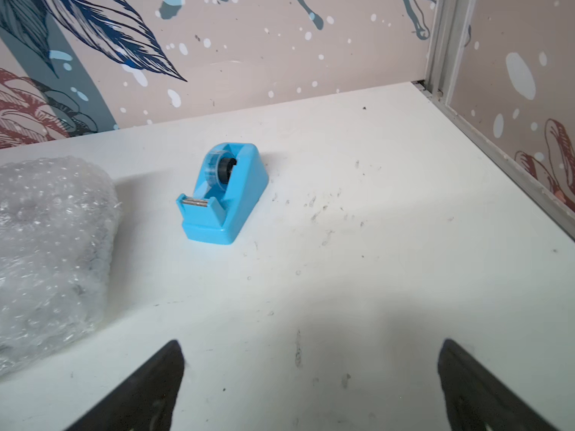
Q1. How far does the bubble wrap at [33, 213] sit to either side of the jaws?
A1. 0.231 metres left

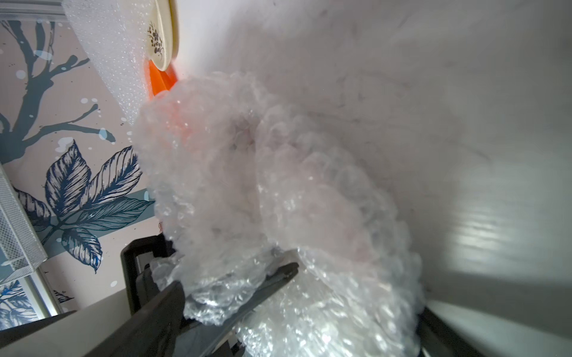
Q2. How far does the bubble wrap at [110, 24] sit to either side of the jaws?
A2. 0.260 metres left

